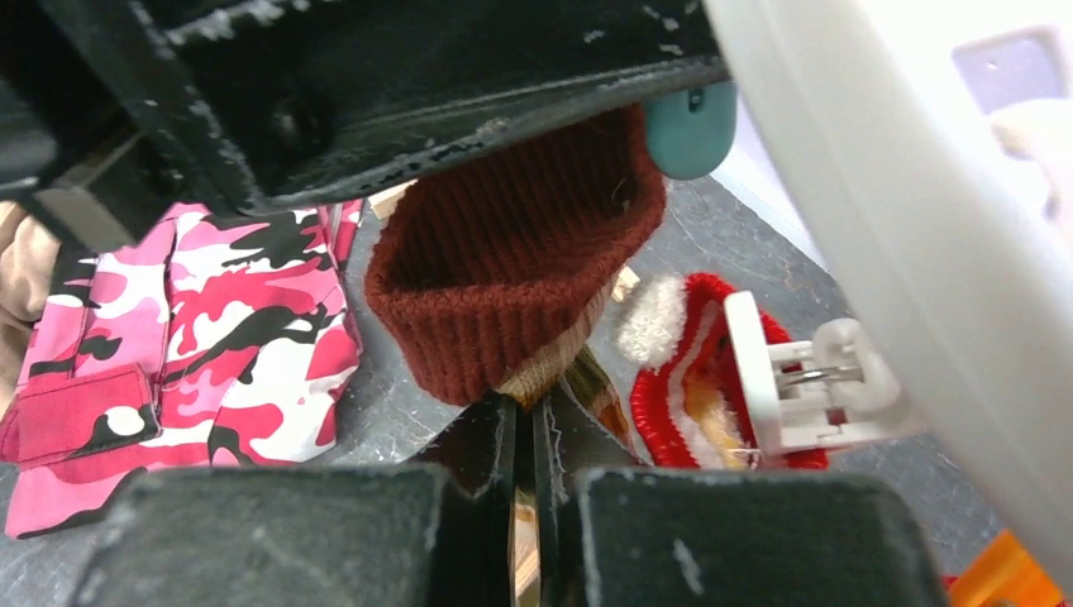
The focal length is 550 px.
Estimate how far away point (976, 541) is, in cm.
38.0
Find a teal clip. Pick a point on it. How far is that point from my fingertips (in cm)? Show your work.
Where the fingertips would meet: pixel (528, 367), depth ≈ 15.0 cm
Teal clip: pixel (691, 116), depth ≈ 8.7 cm
Forward = object depth − fingertip depth = 8.7 − 15.0 = -6.3 cm
Right of the fingertips ≈ 2.7 cm
Down from the fingertips ≈ -4.7 cm
Distance = √(forward² + right² + down²) = √((-6.3)² + 2.7² + (-4.7)²) = 8.3 cm
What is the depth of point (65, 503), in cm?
39.5
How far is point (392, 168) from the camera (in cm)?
7.5
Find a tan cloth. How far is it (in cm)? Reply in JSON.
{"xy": [28, 243], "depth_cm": 45.5}
